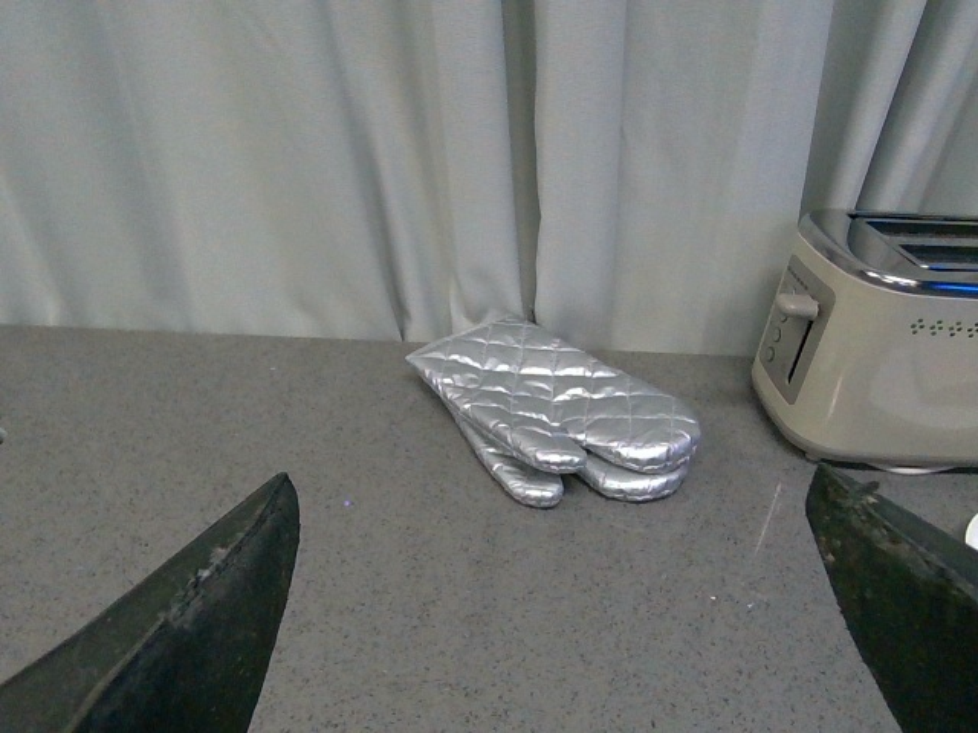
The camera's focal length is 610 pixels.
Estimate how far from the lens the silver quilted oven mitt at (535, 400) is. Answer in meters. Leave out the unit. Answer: 0.561
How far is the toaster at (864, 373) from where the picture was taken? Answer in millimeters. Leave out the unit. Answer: 480
